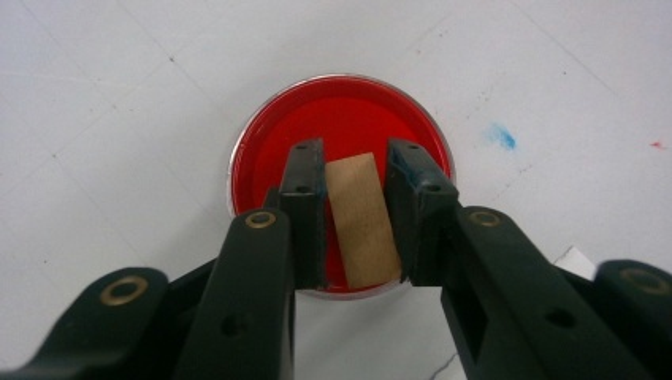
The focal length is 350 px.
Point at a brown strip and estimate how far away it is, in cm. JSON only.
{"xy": [362, 222], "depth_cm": 10.2}
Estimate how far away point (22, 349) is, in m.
0.125
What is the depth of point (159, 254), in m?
0.130
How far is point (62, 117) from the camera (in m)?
0.139
